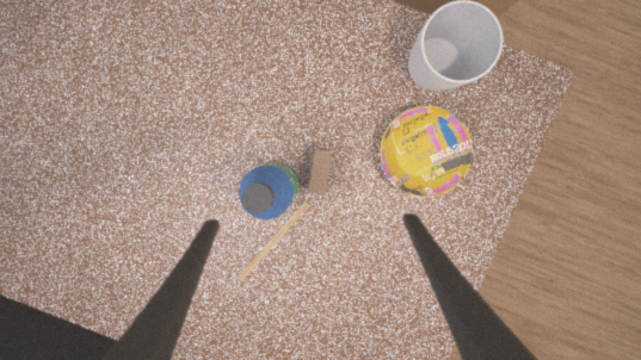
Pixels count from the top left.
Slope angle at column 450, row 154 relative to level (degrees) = 37°
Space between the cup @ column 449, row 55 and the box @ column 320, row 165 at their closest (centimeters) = 14 centimeters
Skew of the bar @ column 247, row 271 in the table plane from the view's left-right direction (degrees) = 49°
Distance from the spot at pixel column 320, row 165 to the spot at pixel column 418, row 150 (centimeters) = 14 centimeters
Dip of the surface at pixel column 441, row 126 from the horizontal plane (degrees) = 39°
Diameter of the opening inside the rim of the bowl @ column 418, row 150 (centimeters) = 12 centimeters
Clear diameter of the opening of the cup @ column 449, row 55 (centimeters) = 8 centimeters
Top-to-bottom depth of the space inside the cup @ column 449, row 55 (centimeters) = 9 centimeters
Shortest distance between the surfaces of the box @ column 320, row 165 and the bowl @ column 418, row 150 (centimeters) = 6 centimeters
